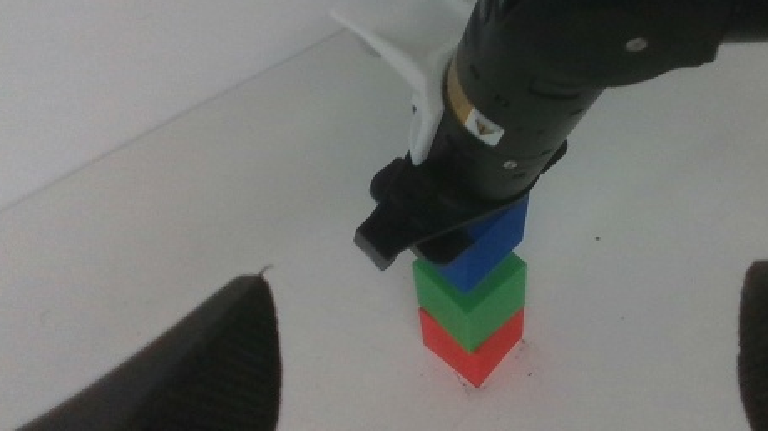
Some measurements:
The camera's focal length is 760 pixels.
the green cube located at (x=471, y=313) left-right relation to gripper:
left
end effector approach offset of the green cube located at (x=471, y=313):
277mm
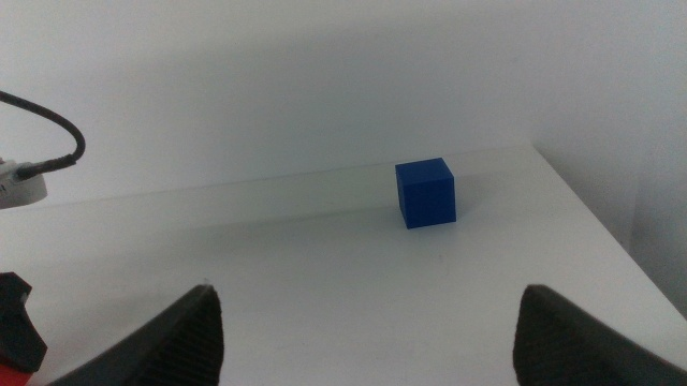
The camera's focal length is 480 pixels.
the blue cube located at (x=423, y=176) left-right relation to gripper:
right
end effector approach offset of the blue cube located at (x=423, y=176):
348mm
